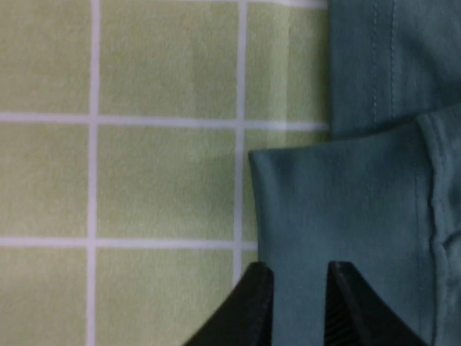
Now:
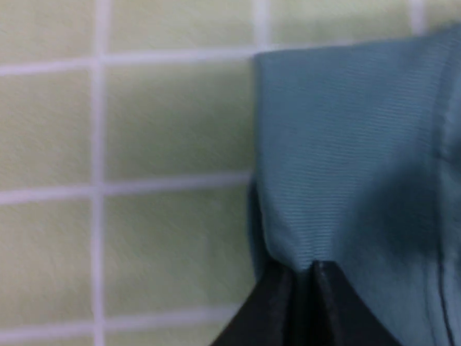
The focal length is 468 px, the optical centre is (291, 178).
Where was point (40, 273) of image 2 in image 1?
out of view
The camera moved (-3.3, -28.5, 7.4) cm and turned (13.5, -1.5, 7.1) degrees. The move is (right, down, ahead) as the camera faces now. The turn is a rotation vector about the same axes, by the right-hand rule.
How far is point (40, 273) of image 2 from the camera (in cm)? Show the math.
Match in image 1: out of view, so can't triangulate
Depth by eye ~ 14.6 cm
